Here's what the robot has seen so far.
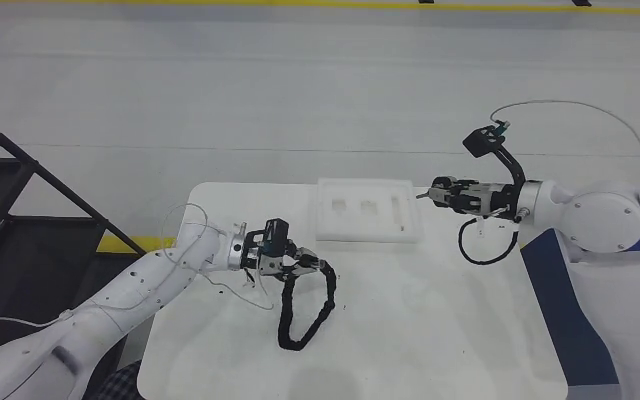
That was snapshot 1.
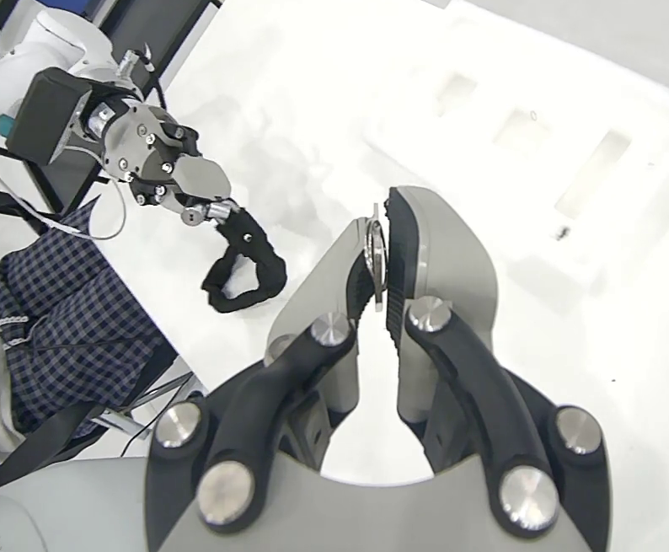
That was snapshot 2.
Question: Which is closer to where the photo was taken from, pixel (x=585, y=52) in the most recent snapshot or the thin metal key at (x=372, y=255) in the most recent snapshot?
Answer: thin metal key at (x=372, y=255) in the most recent snapshot

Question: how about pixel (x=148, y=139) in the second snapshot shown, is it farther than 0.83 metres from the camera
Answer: No

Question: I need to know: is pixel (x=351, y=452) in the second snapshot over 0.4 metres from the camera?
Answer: Yes

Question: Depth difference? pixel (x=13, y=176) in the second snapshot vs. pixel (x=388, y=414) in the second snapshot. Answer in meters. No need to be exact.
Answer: 1.64

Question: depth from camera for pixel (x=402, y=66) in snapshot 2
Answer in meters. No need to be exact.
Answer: 0.49

